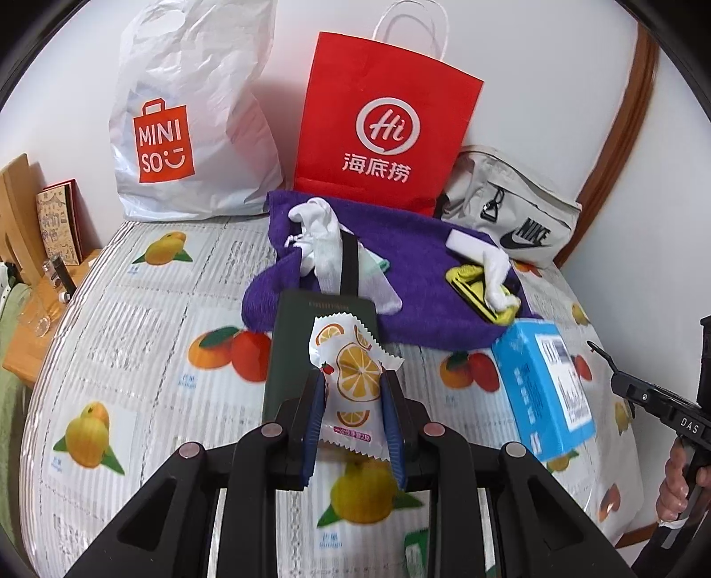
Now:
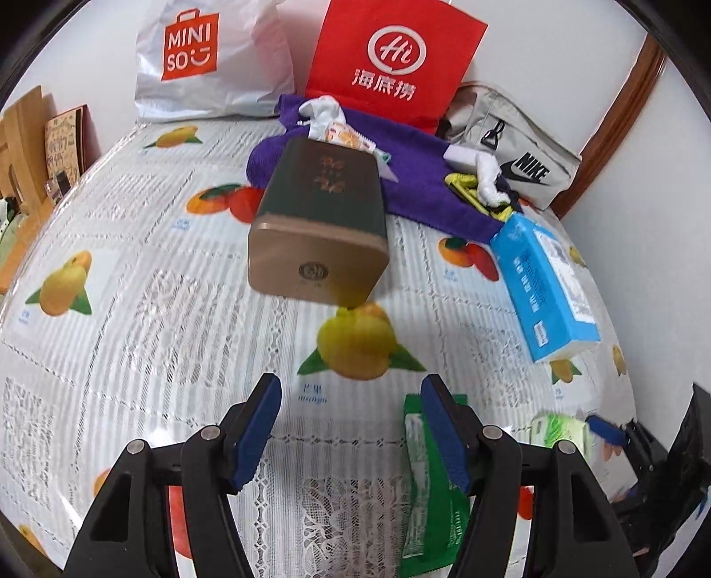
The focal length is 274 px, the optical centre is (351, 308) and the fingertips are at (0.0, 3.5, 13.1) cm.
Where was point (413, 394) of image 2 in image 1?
[413, 531]
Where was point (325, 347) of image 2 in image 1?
[338, 501]
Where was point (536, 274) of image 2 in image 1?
[534, 387]
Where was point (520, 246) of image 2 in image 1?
[520, 358]
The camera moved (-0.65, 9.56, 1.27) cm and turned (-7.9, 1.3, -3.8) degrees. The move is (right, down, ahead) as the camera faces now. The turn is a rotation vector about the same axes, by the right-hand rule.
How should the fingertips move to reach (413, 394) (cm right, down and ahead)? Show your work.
In image 1: (413, 531)
Lens distortion: too large to triangulate
Estimated depth ≈ 16.4 cm
Right of the camera ≈ 3.9 cm
Down from the camera ≈ 5.4 cm
Offset = (right, down, depth) - fingertips = (3.9, 5.4, 16.4) - (0.0, 3.5, 13.1) = (3.9, 1.9, 3.3) cm
Between the fingers? no
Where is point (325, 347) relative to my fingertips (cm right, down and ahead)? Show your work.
In image 1: (338, 501)
Lens distortion: too large to triangulate
Estimated depth ≈ 17.4 cm
Right of the camera = (x - centre x) · depth / focal length = (325 - 351) · 17.4 / 274 = -1.7 cm
Down from the camera = (y - centre y) · depth / focal length = (347 - 308) · 17.4 / 274 = 2.5 cm
Offset = (right, down, depth) - fingertips = (-1.7, 2.5, 17.4) - (0.0, 3.5, 13.1) = (-1.7, -1.0, 4.3) cm
Between the fingers? no
